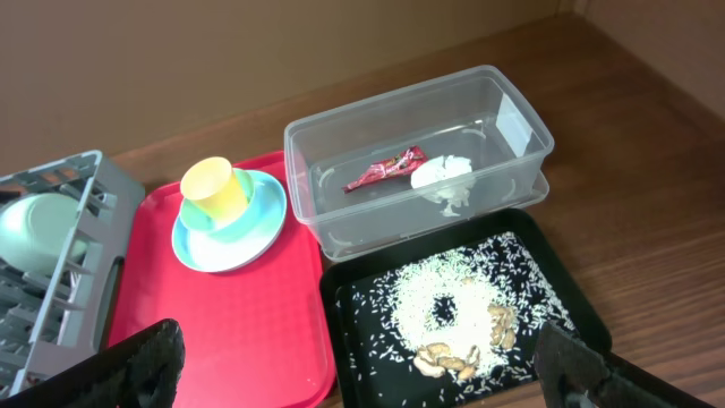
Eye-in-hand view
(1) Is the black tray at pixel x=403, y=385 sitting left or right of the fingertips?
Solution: Right, that's it.
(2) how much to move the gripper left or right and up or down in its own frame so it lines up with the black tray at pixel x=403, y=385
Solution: Move the gripper 47 mm to the right and 270 mm down.
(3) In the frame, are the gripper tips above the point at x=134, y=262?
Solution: No.
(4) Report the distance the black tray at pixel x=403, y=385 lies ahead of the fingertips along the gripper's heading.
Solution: The black tray at pixel x=403, y=385 is 205 mm ahead.
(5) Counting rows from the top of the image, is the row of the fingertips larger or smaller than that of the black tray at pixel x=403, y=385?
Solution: The row number is smaller for the fingertips.
